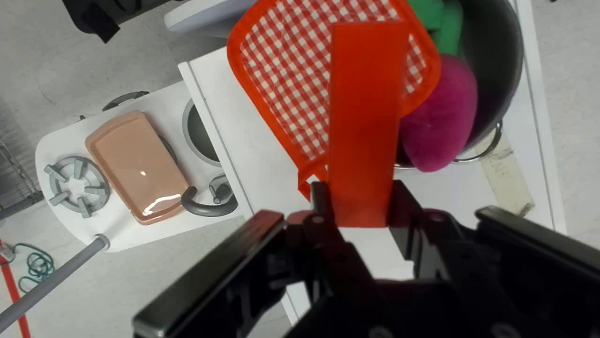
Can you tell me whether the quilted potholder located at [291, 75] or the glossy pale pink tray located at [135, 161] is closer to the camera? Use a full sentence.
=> In this photo, of the quilted potholder located at [291, 75] and the glossy pale pink tray located at [135, 161], the one closer to the camera is the quilted potholder.
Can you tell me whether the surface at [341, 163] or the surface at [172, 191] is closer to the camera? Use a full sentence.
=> In this photo, of the surface at [341, 163] and the surface at [172, 191], the one closer to the camera is the surface at [341, 163].
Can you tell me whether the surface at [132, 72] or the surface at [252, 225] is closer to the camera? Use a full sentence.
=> In this photo, of the surface at [132, 72] and the surface at [252, 225], the one closer to the camera is the surface at [252, 225].
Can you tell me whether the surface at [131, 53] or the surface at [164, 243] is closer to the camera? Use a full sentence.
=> In this photo, of the surface at [131, 53] and the surface at [164, 243], the one closer to the camera is the surface at [131, 53].
